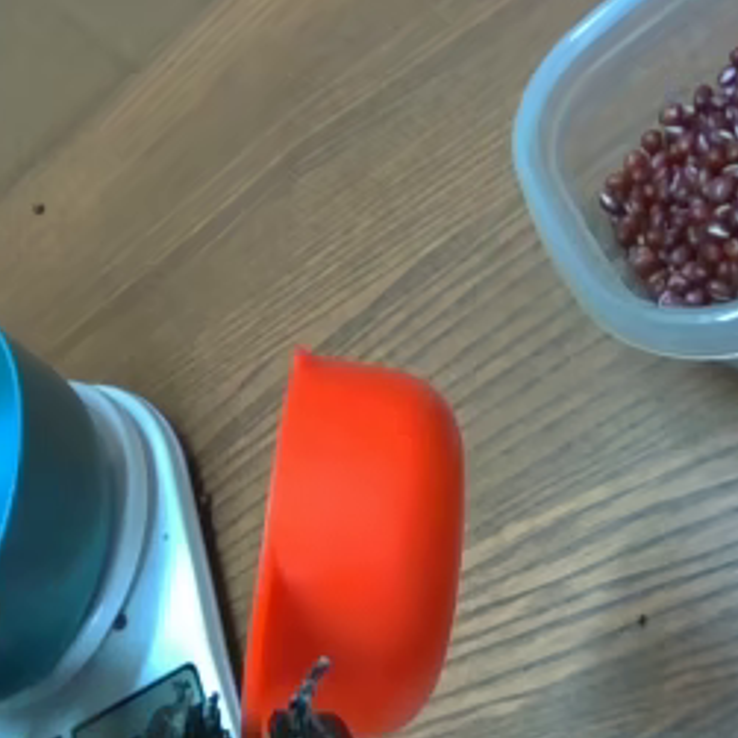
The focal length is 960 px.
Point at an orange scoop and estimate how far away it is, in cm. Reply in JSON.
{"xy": [363, 533], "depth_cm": 13.1}
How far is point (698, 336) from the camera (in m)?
0.225
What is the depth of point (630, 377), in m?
0.308
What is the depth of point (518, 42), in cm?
38.7
